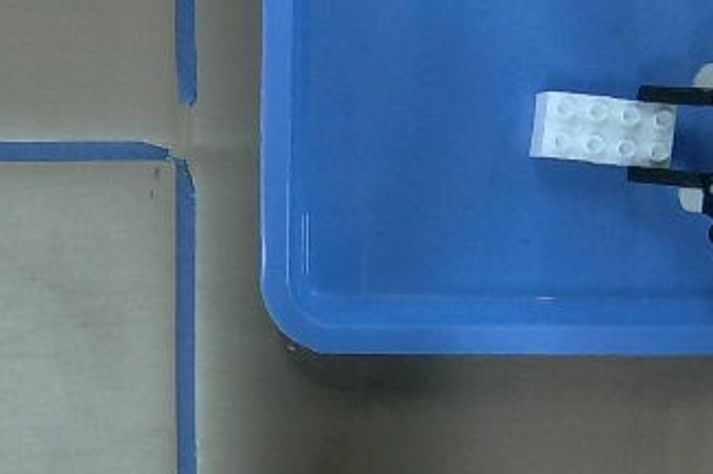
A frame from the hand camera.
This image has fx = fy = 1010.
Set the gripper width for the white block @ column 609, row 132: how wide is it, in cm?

3.2 cm.

